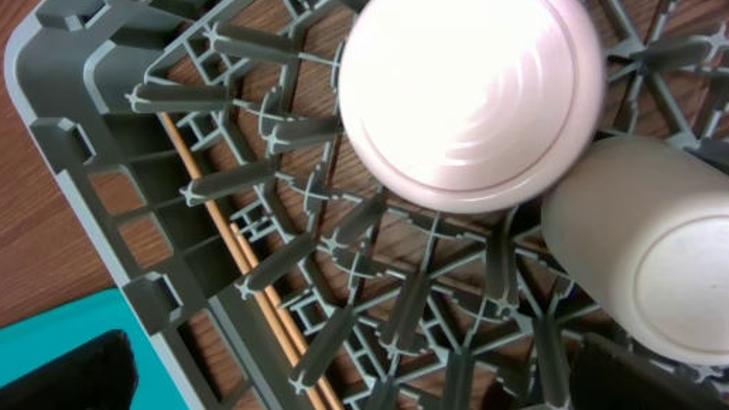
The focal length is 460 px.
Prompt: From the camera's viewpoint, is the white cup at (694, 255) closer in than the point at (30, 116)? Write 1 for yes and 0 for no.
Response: 1

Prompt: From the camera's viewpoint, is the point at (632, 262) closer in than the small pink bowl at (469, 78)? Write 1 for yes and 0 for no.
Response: 1

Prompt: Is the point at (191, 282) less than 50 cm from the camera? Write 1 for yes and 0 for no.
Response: 1

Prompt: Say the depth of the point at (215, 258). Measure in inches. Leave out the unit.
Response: 11.2

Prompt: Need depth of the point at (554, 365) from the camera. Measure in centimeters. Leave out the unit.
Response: 21.6

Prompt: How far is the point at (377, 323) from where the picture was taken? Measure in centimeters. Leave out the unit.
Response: 29.0

